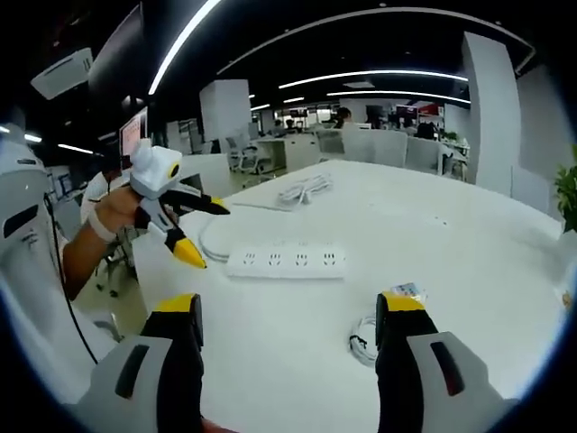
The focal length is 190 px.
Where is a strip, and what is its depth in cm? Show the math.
Pixel: (287, 262)
Edge pixels: (285, 245), (285, 279)
Apparent size = 279 - 245 = 34 px
Physical size ≈ 5.9 cm
Depth = focal length * physical size / apparent size = 190 * 5.9 / 34 = 33.0 cm
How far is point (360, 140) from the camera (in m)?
1.191
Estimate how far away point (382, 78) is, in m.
3.584
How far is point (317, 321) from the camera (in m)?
0.221
